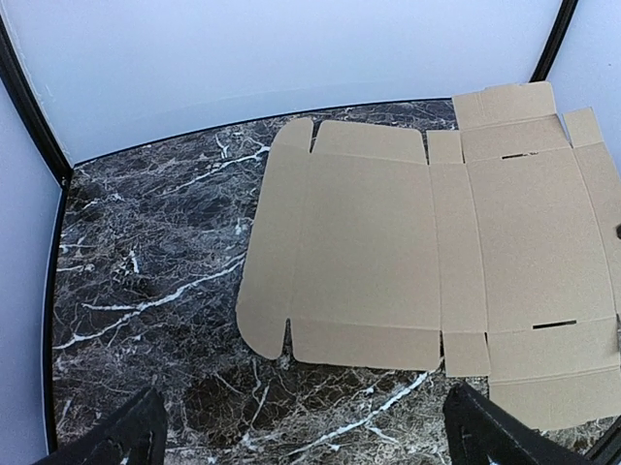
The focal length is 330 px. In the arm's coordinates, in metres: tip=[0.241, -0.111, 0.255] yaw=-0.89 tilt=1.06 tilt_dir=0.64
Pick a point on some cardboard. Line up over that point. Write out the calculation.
Cardboard: pixel (479, 244)
Going straight down, the gripper lands at: (293, 436)
Offset right in the picture ≈ 0.245 m
Offset up in the picture ≈ 0.216 m
Picture right, in the arm's axes = (cos(yaw), sin(yaw)) = (cos(-0.89), sin(-0.89)) = (0.629, -0.777)
Picture up, in the arm's axes = (-sin(yaw), cos(yaw)) = (0.777, 0.629)
Move = offset right · picture right + offset up · picture up = 0.245 · (0.629, -0.777) + 0.216 · (0.777, 0.629) = (0.322, -0.055) m
Goal = tip + move = (0.241, -0.111) + (0.322, -0.055) = (0.563, -0.166) m
Length of the move = √(0.322² + (-0.055)²) = 0.327 m
Lined up already (within 0.02 m)? 0.327 ≥ 0.02, so no
